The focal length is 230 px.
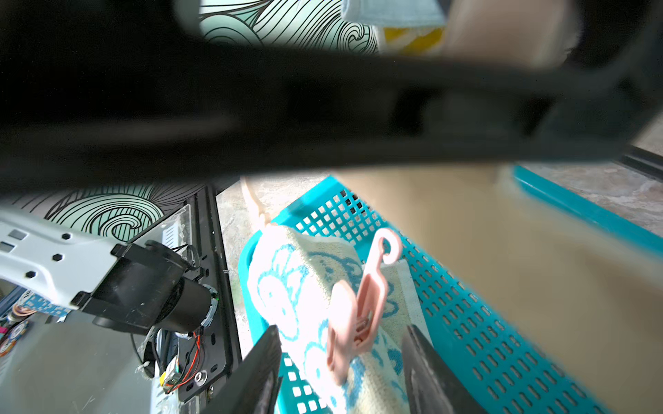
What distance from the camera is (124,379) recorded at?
33.8cm

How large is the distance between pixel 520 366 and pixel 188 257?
493 mm

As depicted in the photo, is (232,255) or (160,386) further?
(232,255)

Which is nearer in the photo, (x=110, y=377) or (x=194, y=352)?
(x=194, y=352)

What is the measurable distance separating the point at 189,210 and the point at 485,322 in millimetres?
573

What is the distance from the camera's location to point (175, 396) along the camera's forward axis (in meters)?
0.295

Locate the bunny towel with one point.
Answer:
[287,294]

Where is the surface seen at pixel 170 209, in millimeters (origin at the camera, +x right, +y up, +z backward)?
(-402, -11, -559)

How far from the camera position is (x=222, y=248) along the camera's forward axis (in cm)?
42.2

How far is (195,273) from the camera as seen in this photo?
39.6 centimetres

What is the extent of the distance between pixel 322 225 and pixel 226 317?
193mm

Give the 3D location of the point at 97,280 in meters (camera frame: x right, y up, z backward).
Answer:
(-0.236, -0.069, -0.229)

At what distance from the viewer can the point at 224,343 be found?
0.304m

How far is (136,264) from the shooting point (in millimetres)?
249

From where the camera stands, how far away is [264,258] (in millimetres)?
170

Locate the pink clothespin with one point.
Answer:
(358, 307)

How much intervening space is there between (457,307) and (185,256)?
17.76 inches

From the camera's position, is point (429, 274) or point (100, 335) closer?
point (429, 274)

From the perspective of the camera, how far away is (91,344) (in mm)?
399
